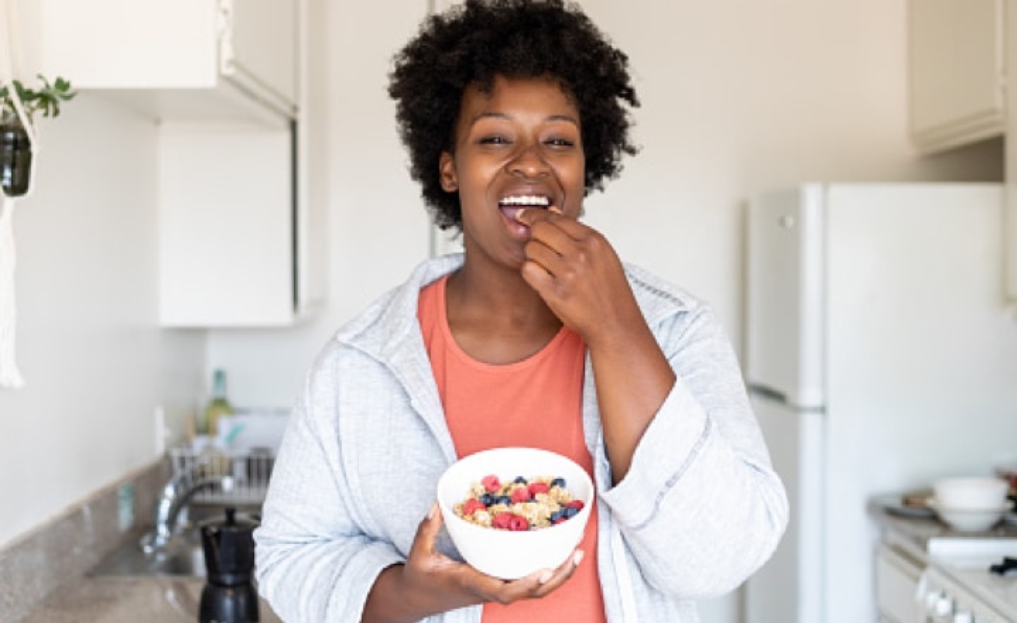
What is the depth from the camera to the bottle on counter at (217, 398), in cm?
324.8
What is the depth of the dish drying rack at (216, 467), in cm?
295.9
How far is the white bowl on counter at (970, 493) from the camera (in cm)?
261.3
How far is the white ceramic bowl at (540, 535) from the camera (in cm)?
102.6
